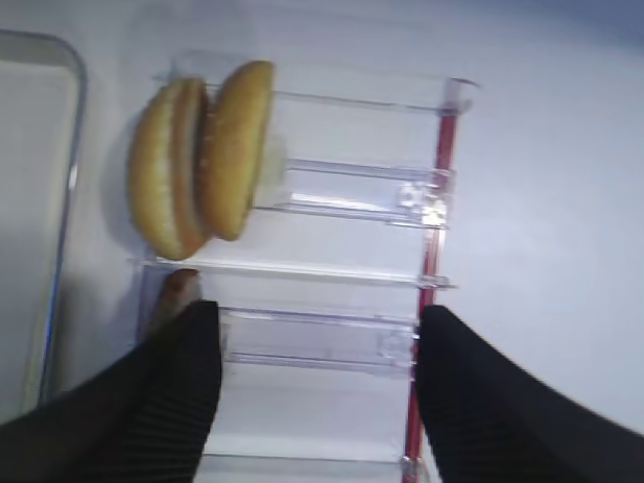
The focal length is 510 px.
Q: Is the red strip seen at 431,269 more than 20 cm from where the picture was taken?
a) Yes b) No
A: a
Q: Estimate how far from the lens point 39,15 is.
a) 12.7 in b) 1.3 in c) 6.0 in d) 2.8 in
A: a
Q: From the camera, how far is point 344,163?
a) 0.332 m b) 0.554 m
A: a
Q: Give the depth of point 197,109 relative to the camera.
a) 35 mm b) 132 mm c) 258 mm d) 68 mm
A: c
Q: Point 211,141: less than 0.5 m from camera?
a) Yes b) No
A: a
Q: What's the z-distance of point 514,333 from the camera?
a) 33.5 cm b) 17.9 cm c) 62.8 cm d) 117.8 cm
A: a
